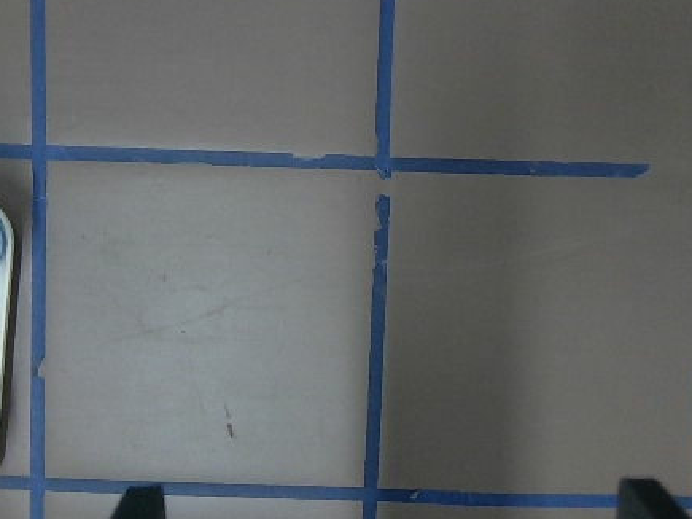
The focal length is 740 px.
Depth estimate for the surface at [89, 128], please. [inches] Roughly 20 inches.
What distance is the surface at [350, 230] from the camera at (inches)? Roughly 20 inches.
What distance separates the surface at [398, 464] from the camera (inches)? Roughly 21 inches.
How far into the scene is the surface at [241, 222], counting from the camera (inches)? Roughly 20 inches.
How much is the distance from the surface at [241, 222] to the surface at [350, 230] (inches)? Roughly 3 inches.
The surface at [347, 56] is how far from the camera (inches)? Roughly 20 inches.
